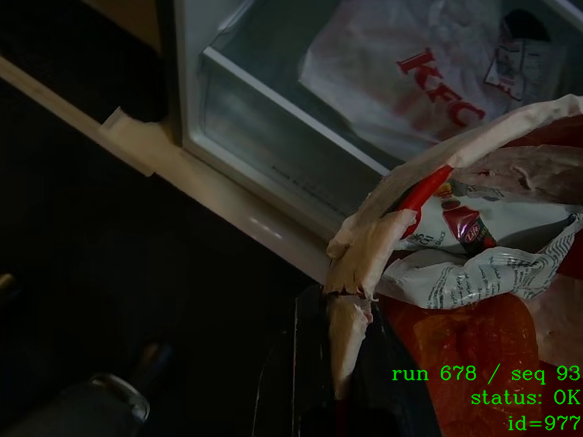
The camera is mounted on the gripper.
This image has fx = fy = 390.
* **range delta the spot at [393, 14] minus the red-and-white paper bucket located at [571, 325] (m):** 0.290
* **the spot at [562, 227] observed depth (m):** 0.128
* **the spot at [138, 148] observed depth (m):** 0.785
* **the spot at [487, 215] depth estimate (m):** 0.137
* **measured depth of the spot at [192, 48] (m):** 0.483
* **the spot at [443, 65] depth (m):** 0.458
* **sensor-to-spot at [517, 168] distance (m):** 0.127
